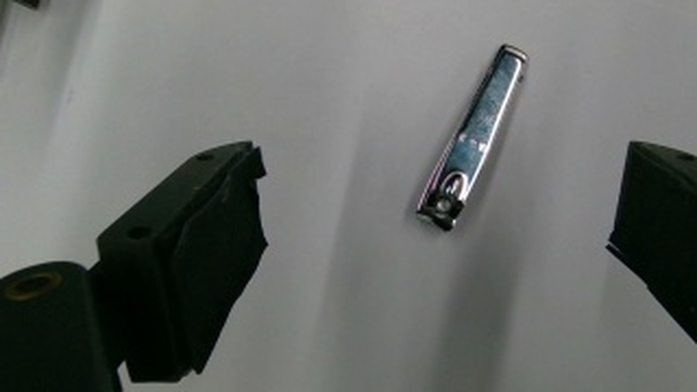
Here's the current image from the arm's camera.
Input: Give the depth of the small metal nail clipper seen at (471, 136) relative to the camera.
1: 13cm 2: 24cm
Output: 1
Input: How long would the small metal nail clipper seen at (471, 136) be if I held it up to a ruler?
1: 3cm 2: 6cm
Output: 2
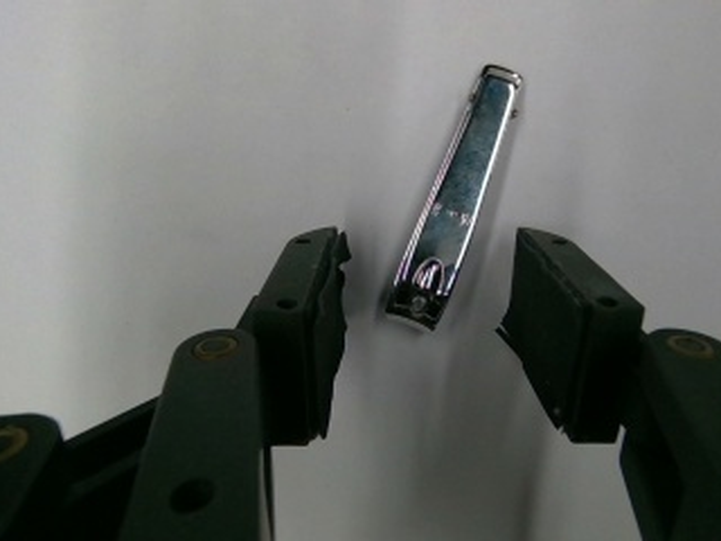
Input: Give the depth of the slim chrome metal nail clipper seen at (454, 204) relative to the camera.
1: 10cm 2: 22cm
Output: 1
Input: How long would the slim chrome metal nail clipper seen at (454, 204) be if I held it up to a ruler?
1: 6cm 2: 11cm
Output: 1
